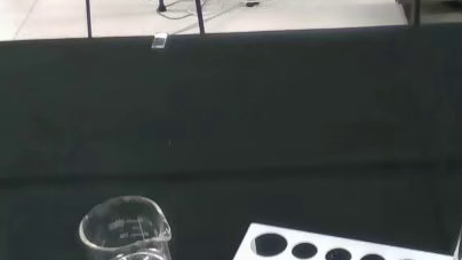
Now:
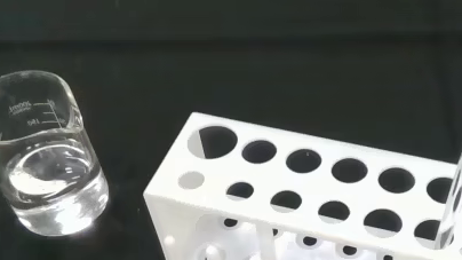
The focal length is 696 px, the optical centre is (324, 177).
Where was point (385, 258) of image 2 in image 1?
out of view
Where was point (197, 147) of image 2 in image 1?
[257, 248]
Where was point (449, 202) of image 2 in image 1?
out of view
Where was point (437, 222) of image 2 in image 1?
out of view
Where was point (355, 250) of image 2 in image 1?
out of view
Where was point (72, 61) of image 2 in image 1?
[138, 187]
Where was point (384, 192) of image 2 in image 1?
out of view
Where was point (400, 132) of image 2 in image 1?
[403, 236]
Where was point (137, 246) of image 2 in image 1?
out of view
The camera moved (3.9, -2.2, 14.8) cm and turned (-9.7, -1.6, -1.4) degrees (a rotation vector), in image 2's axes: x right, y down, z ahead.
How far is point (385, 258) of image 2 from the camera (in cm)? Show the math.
Match in image 1: out of view, so can't triangulate
Depth by eye: about 47.3 cm
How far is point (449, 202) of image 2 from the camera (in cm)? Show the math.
Match in image 1: out of view, so can't triangulate
Depth by eye: about 33.8 cm
